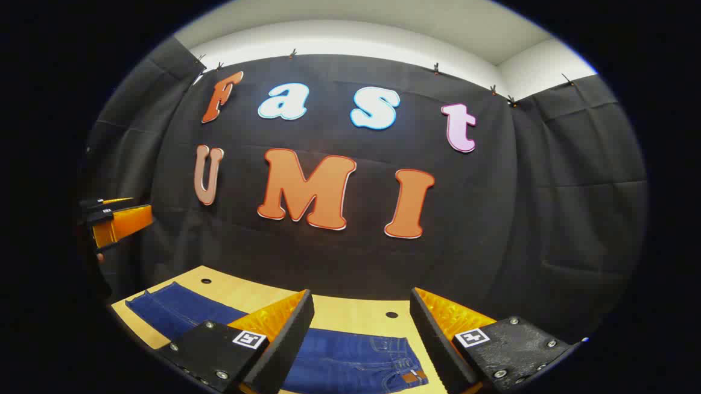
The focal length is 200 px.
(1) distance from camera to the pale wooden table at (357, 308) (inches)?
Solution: I'd say 26.5 in.
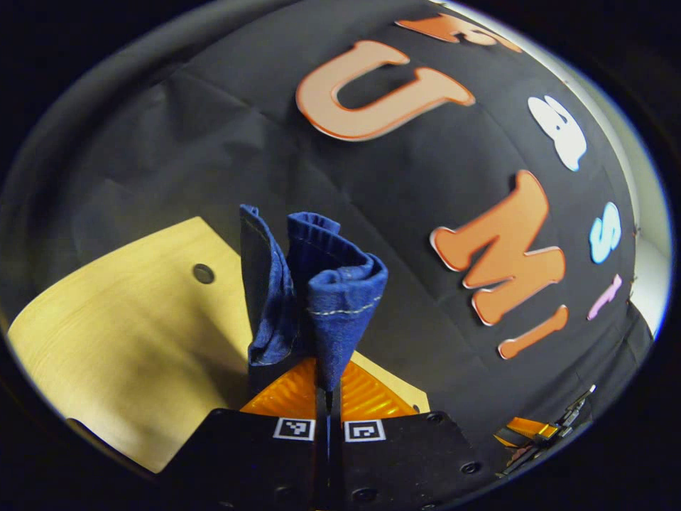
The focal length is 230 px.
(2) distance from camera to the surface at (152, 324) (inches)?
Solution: I'd say 10.2 in.
